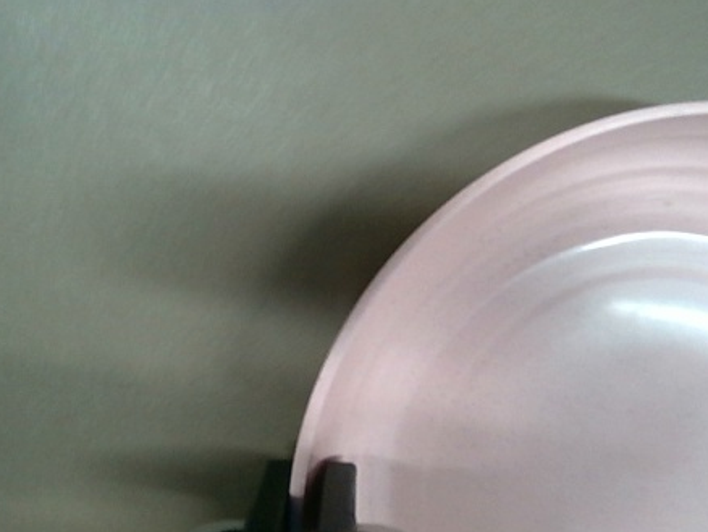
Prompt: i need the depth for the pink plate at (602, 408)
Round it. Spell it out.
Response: Seventeen centimetres

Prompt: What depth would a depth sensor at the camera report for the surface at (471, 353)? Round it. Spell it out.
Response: Sixteen centimetres

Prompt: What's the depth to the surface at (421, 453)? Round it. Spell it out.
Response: Seventeen centimetres

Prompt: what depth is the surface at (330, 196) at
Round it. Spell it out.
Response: Sixteen centimetres

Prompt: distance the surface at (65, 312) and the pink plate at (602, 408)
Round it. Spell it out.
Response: Fourteen centimetres

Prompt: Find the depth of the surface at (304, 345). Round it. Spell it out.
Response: Sixteen centimetres

